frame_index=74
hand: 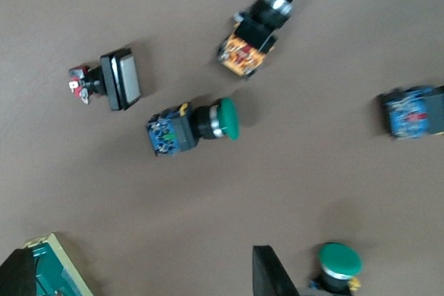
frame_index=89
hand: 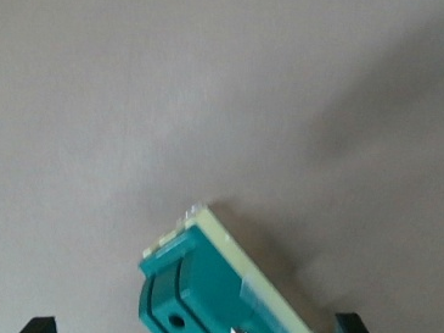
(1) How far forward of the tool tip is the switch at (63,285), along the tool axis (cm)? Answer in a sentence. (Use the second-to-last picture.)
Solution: Along the gripper's pointing direction, the switch at (63,285) lies ahead of the fingertips by 23.8 cm.
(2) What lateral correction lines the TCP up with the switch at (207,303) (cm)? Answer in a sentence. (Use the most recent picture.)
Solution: Measured left/right from the fingertips, the switch at (207,303) sits 0.2 cm right.
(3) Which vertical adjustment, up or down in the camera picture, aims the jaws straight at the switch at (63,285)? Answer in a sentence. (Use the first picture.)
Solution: To point right at the switch at (63,285), the image-frame shift for the gripper is down.
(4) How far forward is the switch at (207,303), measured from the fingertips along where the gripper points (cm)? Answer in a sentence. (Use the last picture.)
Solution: The gripper's remaining advance to be level with the switch at (207,303) is 5.0 cm.
